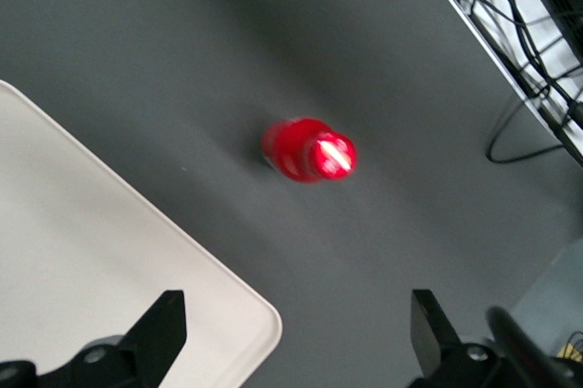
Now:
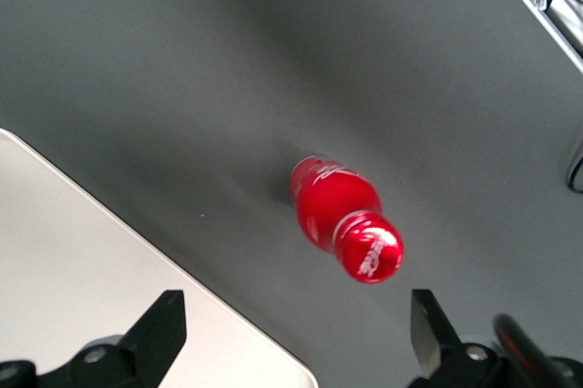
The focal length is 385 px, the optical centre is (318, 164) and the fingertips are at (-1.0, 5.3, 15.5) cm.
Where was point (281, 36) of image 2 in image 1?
[258, 20]
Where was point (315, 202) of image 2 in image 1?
[287, 136]
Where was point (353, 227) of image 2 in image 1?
[317, 139]
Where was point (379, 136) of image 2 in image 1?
[336, 107]
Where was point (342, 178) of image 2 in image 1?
[308, 121]
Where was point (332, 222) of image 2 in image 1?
[301, 142]
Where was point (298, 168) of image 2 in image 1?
[270, 128]
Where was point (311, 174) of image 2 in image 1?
[282, 126]
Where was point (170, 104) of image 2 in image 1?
[159, 74]
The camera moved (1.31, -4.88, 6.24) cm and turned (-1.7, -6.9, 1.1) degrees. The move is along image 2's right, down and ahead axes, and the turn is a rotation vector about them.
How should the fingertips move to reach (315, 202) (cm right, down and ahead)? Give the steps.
In image 1: (287, 136)
Lens distortion: small
Without the rotation = (287, 136) rotated by (1.7, 6.9, -1.1) degrees = (333, 125)
Shift in y = 125 − 202 = -77 px
Pixels from centre = 125 − 164 = -39 px
Depth = (focal length × move down − pixels from centre × move ahead) / shift = (385 × (-4.88) − (-39) × 6.24) / (-77) = (-1878.8 − (-243.36)) / (-77) = -1635.44 / (-77) = 21.2 cm
Right of the camera = (x − centre x) × depth / focal length = (315 − 318) × 21.2 / 385 = -0.2 cm
Down from the camera = (y − centre y) × depth / focal length = (202 − 164) × 21.2 / 385 = 2.1 cm
From the fingertips = (right, down, depth) − fingertips = (-0.2, 2.1, 21.2) − (-1.0, 5.3, 15.5) = (0.8, -3.2, 5.7) cm
Would the fingertips close on that exact spot? no
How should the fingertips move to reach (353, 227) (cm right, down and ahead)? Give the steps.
In image 1: (317, 139)
Lens distortion: small
Without the rotation = (317, 139) rotated by (1.7, 6.9, -1.1) degrees = (363, 127)
Shift in y = 127 − 227 = -100 px
Pixels from centre = 127 − 164 = -37 px
Depth = (focal length × move down − pixels from centre × move ahead) / shift = (385 × (-4.88) − (-37) × 6.24) / (-100) = (-1878.8 − (-230.88)) / (-100) = -1647.92 / (-100) = 16.5 cm
Right of the camera = (x − centre x) × depth / focal length = (353 − 318) × 16.5 / 385 = 1.5 cm
Down from the camera = (y − centre y) × depth / focal length = (227 − 164) × 16.5 / 385 = 2.7 cm
From the fingertips = (right, down, depth) − fingertips = (1.5, 2.7, 16.5) − (-1.0, 5.3, 15.5) = (2.5, -2.6, 1.0) cm
Would the fingertips close on that exact spot? no
